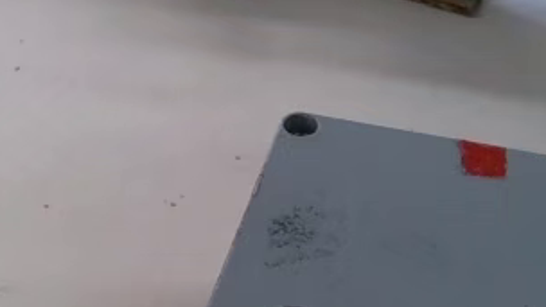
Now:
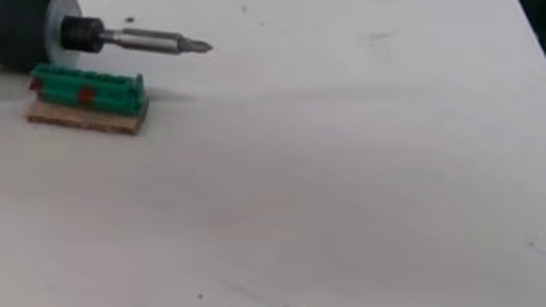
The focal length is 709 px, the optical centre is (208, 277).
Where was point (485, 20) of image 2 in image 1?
out of view
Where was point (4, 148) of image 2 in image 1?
[336, 5]
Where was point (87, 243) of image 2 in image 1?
[421, 106]
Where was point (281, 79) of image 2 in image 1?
out of view
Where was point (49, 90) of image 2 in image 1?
out of view
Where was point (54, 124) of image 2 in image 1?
out of view
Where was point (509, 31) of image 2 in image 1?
out of view
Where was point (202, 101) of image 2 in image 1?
out of view
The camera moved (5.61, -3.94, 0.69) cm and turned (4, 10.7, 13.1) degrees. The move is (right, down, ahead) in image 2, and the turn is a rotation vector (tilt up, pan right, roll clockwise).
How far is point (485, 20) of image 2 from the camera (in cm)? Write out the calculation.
Same point in image 1: out of view, so can't triangulate
Depth: about 34.2 cm
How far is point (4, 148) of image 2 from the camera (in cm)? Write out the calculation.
Same point in image 1: (336, 5)
Lens distortion: small
Without the rotation = (336, 5) rotated by (-4, -10.7, -13.1) degrees = (145, 56)
Shift in x = 145 - 4 = 141 px
Pixels from centre = 145 - 208 = -63 px
Depth = (focal length * move right - pixels from centre * move ahead) / shift = (709 * 5.61 - (-63) * 0.69) / 141 = (3977.49 - (-43.47)) / 141 = 4020.96 / 141 = 28.5 cm
